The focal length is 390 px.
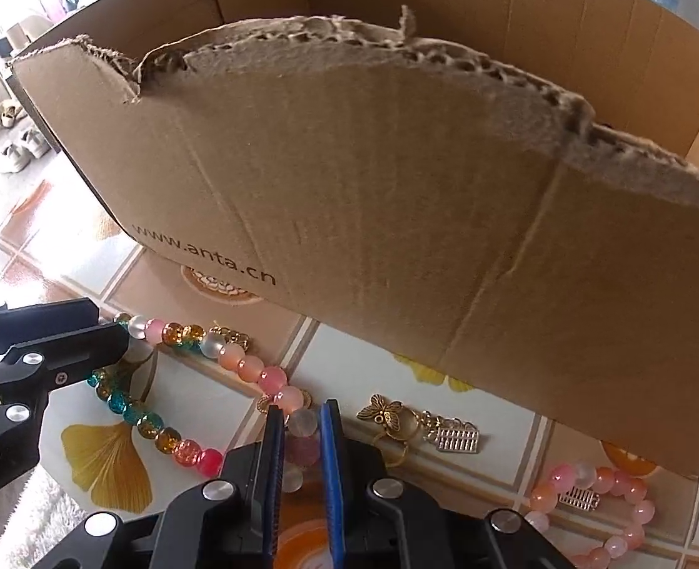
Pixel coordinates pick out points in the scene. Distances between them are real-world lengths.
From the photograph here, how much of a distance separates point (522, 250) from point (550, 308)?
20mm

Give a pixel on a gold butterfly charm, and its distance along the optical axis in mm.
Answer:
(388,414), 128 mm

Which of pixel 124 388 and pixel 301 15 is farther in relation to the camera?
pixel 301 15

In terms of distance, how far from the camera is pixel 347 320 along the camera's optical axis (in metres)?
0.136

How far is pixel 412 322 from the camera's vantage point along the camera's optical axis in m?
0.117

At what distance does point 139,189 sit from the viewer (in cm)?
11.9

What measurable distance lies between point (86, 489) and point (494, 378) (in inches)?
6.24

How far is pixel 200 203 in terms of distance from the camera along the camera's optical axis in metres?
0.112

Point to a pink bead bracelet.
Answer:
[598, 514]

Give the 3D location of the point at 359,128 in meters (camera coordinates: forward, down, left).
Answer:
(0.063, -0.027, -0.002)

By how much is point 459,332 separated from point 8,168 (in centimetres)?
176.5

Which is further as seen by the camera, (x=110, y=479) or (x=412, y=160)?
(x=110, y=479)

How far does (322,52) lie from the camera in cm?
5.1

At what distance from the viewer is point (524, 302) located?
8.2 centimetres

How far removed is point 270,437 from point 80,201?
0.669 feet

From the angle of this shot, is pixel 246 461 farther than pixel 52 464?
No

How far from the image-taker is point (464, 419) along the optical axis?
12.6 centimetres

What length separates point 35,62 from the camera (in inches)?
2.82

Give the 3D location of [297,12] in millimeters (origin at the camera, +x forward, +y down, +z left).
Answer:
(225, -195, 29)
